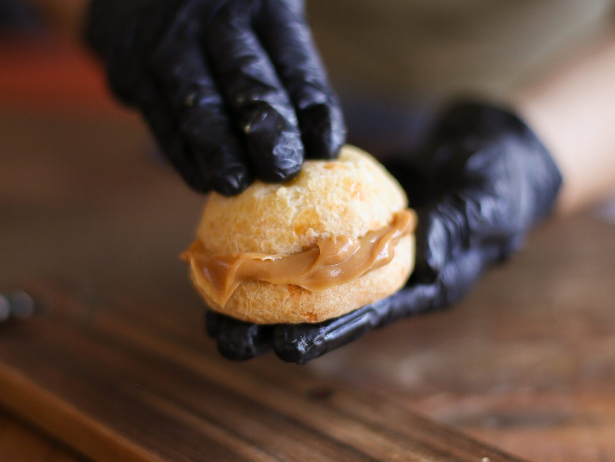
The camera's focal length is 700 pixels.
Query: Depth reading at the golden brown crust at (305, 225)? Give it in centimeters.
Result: ~22.6 cm.
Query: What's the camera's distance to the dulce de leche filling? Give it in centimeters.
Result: ~22.4 cm.
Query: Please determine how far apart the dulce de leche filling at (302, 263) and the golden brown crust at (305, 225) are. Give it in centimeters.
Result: ~1.2 cm.
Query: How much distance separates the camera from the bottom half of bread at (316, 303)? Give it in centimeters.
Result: ~22.8 cm.
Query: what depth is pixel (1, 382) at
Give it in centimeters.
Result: ~26.1 cm.
